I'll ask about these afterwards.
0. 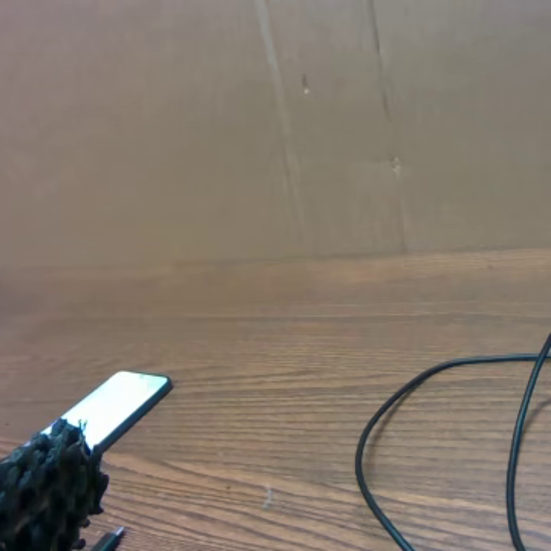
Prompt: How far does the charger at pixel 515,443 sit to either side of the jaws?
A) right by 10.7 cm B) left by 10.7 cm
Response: A

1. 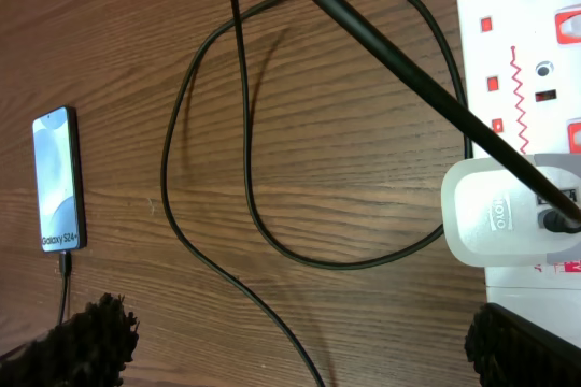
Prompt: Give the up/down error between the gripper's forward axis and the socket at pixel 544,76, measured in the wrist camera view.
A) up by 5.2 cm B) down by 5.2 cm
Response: A

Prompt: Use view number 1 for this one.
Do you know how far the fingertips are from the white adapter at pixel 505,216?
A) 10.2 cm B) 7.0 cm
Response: A

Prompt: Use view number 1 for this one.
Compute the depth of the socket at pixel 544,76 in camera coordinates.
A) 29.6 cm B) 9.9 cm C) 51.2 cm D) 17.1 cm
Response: D

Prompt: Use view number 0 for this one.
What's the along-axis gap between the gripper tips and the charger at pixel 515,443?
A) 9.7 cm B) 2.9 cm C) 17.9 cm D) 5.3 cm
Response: C

